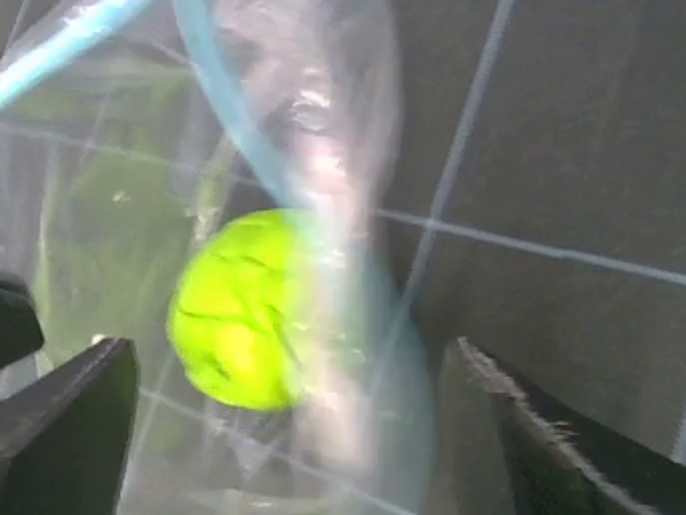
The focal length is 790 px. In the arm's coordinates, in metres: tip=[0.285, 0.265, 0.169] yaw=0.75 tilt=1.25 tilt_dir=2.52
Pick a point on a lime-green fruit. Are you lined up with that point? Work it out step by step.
Lime-green fruit: pixel (231, 303)
Where the gripper would land if it went straight down: (521, 441)
Error right in the image: about -0.073 m
Error up in the image: about 0.043 m
Image right, in the arm's axes = (cos(yaw), sin(yaw)) = (cos(0.75), sin(0.75)) = (0.732, 0.682)
Image up, in the arm's axes = (-sin(yaw), cos(yaw)) = (-0.682, 0.732)
Move = error right * image right + error up * image up = -0.073 * (0.732, 0.682) + 0.043 * (-0.682, 0.732) = (-0.083, -0.018) m
Target = tip + move = (0.285, 0.265) + (-0.083, -0.018) = (0.202, 0.247) m
Distance to move = sqrt((-0.083)^2 + (-0.018)^2) = 0.085 m
Lined up (within 0.02 m)? 0.085 >= 0.02, so no
